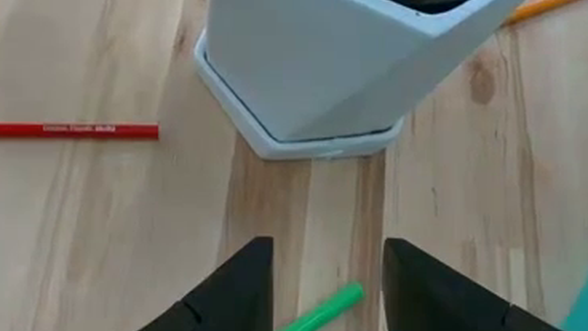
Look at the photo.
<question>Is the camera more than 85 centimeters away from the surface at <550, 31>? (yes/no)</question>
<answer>No.</answer>
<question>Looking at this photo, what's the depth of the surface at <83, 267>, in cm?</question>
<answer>In camera coordinates, the surface at <83, 267> has a depth of 24.6 centimeters.</answer>
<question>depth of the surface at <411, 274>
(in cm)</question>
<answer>The surface at <411, 274> is at a depth of 8.8 centimeters.</answer>
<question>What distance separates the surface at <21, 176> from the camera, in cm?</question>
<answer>The range from the camera to the surface at <21, 176> is 25.5 centimeters.</answer>
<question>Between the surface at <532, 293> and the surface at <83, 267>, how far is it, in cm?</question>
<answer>The vector from the surface at <83, 267> to the surface at <532, 293> has a length of 24.3 centimeters.</answer>
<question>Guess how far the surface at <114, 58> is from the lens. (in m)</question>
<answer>The distance from the camera to the surface at <114, 58> is 0.290 meters.</answer>
